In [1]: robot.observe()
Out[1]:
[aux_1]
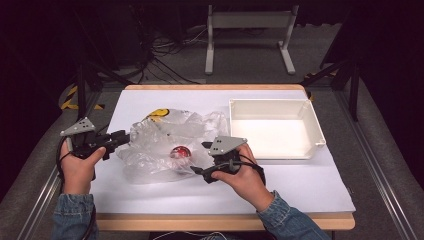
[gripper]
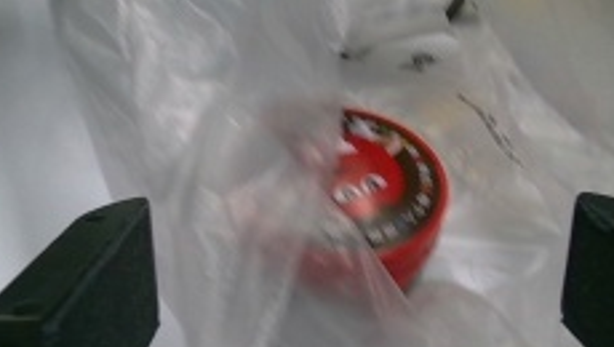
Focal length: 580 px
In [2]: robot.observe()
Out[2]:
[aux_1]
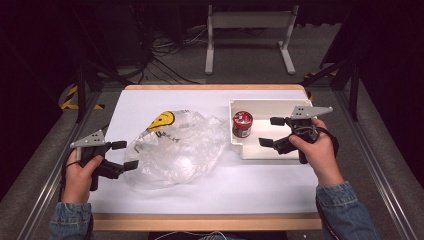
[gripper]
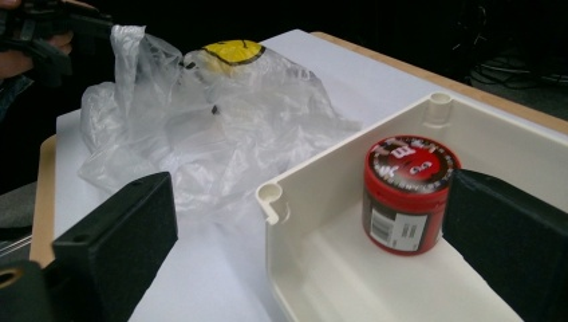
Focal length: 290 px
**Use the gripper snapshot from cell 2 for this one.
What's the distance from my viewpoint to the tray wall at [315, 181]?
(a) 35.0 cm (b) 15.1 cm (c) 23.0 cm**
c

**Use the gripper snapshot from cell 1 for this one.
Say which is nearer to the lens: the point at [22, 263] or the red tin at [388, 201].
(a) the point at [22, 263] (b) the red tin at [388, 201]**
b

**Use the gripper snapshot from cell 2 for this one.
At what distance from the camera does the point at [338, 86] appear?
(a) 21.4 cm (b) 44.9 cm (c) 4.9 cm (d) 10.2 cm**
b

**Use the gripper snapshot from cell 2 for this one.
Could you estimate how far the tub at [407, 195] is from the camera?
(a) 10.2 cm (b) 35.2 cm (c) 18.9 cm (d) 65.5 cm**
c

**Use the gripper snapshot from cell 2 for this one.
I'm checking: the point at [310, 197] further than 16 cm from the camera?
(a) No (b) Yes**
b

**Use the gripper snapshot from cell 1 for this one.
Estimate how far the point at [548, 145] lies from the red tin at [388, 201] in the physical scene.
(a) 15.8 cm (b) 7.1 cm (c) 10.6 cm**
a

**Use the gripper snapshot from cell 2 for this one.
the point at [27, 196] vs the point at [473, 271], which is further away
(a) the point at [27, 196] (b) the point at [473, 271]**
a

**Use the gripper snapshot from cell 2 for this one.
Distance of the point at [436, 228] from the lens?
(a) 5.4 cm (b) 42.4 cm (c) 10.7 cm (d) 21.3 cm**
d

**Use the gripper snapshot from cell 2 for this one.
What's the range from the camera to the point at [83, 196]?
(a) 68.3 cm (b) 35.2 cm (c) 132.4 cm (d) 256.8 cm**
b

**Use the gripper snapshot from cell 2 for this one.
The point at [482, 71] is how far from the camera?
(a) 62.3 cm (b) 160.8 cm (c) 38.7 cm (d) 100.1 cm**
b

